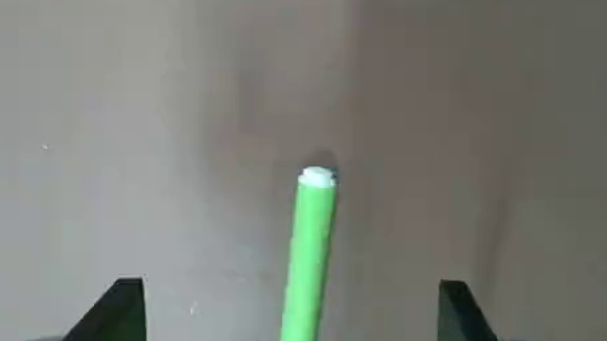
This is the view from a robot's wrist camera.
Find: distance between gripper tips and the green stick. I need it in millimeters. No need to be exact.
Roughly 46 mm
